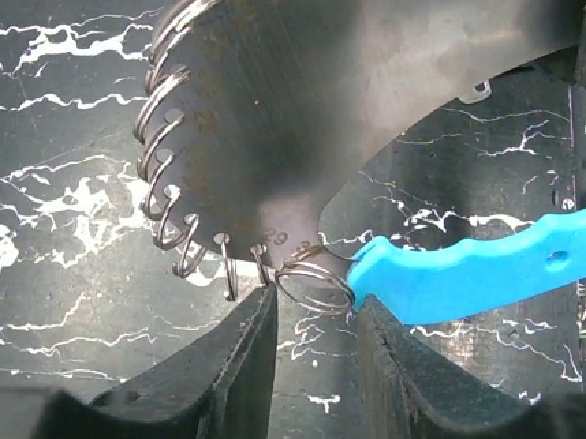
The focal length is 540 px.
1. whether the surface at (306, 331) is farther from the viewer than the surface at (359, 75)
yes
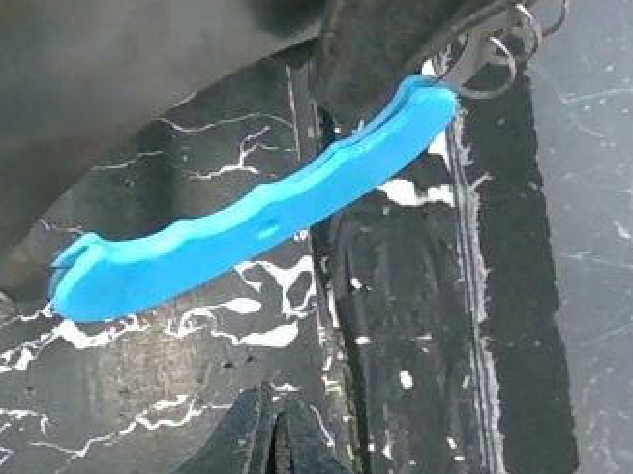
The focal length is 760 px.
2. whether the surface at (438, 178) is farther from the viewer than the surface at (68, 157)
yes
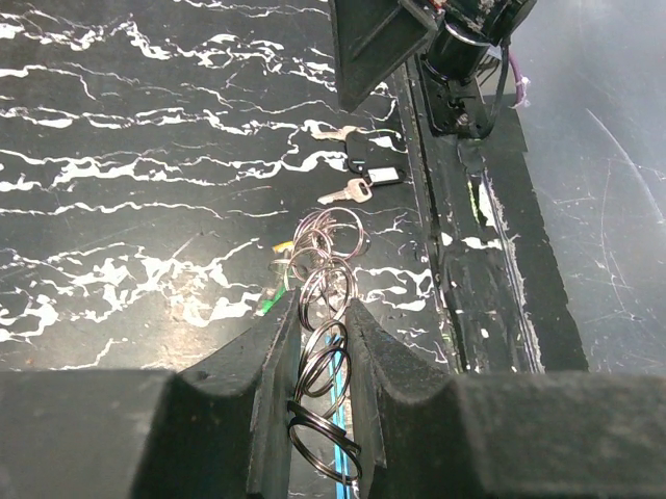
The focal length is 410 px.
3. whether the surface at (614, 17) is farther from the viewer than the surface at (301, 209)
yes
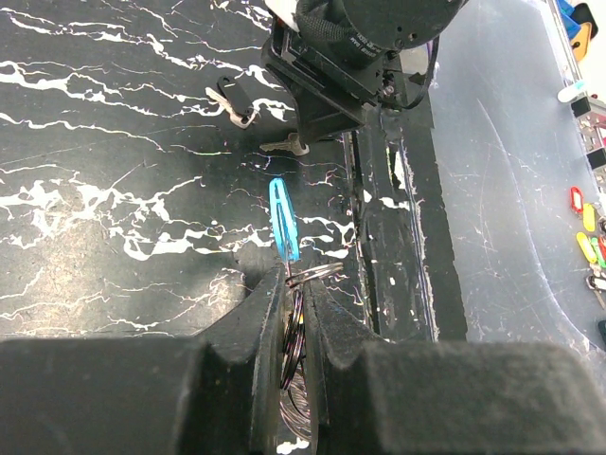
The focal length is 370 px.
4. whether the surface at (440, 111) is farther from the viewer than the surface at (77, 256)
yes
